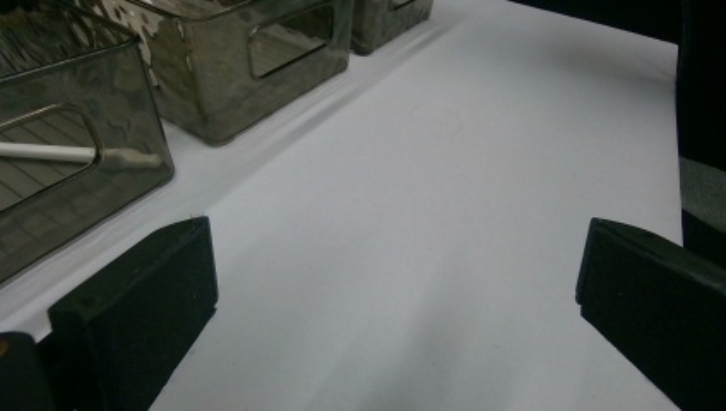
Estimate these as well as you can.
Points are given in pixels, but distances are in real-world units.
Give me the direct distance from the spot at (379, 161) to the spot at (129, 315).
19.1 cm
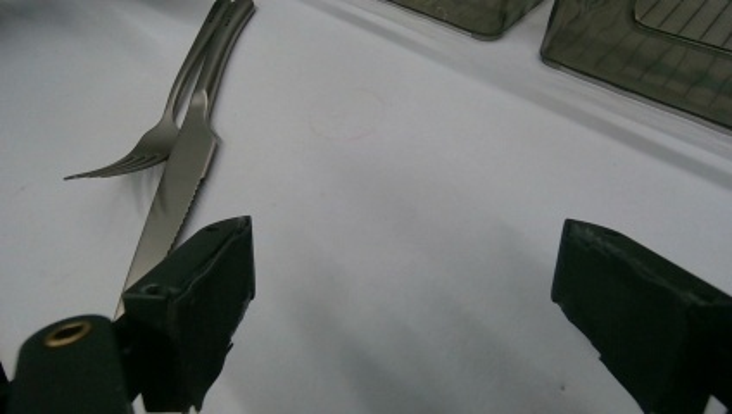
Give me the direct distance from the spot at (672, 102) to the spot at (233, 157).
20.3 cm
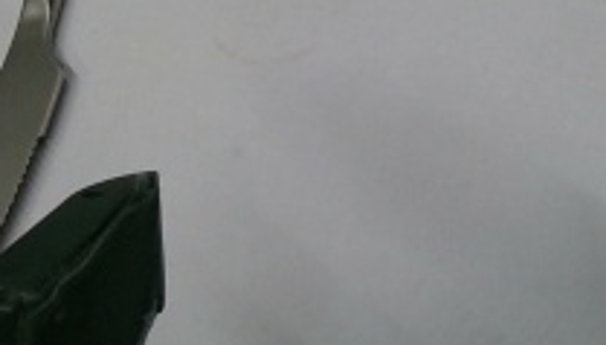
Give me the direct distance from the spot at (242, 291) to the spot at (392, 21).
9.0 cm
